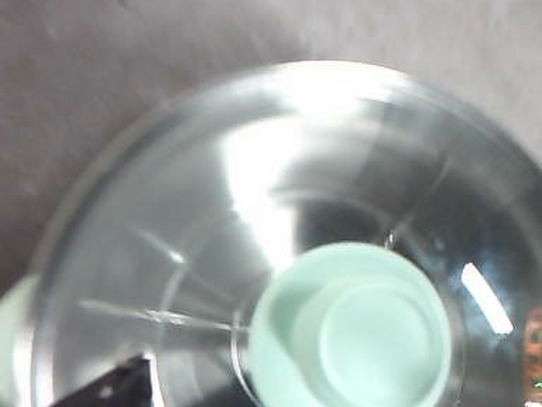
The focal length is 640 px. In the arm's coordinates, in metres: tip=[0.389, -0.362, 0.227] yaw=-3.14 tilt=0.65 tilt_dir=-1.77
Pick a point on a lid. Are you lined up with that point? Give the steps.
Lid: pixel (280, 161)
Where the gripper would land if it went straight down: (361, 373)
Error right in the image ≈ -0.017 m
Error up in the image ≈ 0.062 m
Image right, in the arm's axes = (cos(yaw), sin(yaw)) = (cos(-3.14), sin(-3.14)) = (-1.000, -0.002)
Image up, in the arm's axes = (-sin(yaw), cos(yaw)) = (0.002, -1.000)
Move = error right × image right + error up × image up = -0.017 × (-1.000, -0.002) + 0.062 × (0.002, -1.000) = (0.017, -0.062) m
Target = tip + move = (0.389, -0.362) + (0.017, -0.062) = (0.406, -0.424) m
Distance to move = √(0.017² + (-0.062)²) = 0.064 m
Lined up (within 0.02 m)? 0.064 ≥ 0.02, so no
